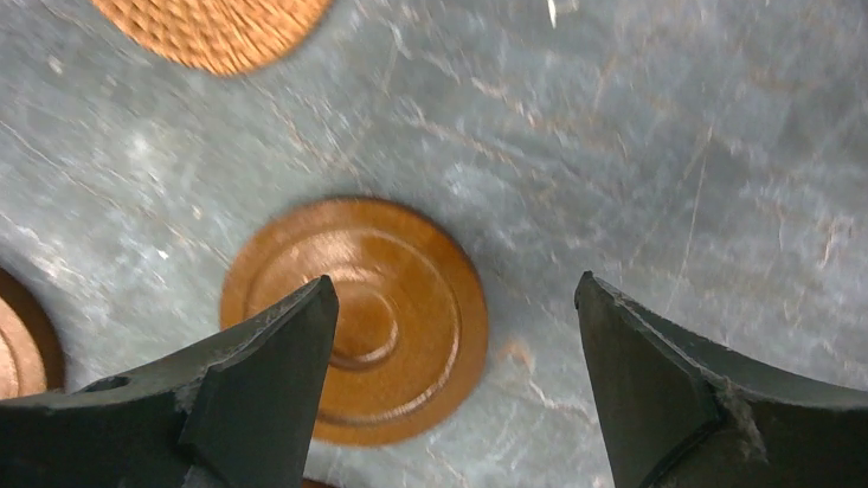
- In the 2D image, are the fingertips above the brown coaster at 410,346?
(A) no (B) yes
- (B)
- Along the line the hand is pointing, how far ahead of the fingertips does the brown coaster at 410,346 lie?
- 1.5 cm.
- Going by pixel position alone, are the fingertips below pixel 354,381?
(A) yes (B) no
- (B)
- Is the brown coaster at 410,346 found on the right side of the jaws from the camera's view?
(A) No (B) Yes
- (A)
